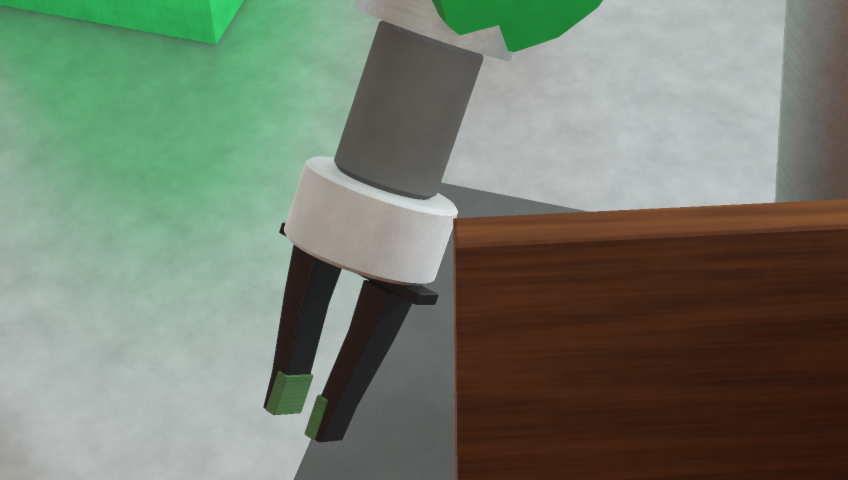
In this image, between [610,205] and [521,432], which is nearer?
[521,432]

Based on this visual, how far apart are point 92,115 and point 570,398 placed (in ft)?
7.111

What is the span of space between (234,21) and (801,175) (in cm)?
210.0

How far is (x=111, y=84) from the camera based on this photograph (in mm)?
2676

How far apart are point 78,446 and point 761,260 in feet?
5.743

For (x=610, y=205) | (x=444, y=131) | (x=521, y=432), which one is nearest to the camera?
(x=521, y=432)

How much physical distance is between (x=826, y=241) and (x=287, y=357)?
0.321 meters

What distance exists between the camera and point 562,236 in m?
0.504

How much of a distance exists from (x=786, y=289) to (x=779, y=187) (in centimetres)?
32.3

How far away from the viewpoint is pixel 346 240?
0.697 m

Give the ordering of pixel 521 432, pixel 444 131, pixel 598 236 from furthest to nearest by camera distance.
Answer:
pixel 444 131, pixel 521 432, pixel 598 236

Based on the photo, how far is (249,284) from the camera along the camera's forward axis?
2.338 meters

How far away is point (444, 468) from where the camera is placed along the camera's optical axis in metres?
1.011

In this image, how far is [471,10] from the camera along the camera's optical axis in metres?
0.671

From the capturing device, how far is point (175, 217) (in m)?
2.442

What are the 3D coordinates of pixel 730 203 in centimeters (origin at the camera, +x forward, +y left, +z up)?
(243.8, -50.0, 6.0)

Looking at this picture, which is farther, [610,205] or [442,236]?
[610,205]

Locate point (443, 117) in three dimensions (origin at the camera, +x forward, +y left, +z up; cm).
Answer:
(70.3, -0.9, 5.8)

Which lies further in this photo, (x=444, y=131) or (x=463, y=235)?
(x=444, y=131)

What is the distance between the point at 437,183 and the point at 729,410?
0.204 metres

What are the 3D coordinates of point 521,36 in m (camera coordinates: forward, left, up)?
(0.697, -0.045, 0.095)

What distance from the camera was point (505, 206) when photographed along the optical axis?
46.51 inches

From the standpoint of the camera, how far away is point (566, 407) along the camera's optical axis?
1.871 ft
